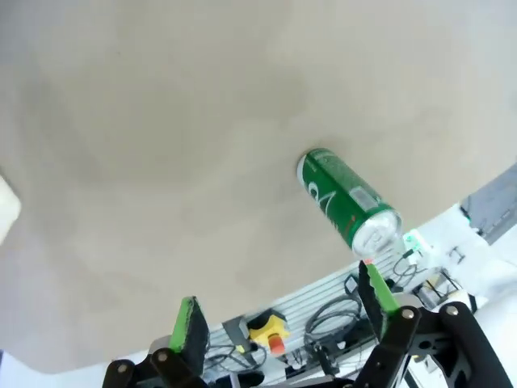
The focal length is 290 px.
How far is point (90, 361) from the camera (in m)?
0.474
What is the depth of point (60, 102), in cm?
21.6
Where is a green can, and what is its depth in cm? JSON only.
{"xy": [368, 224], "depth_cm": 22.3}
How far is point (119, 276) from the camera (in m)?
0.356
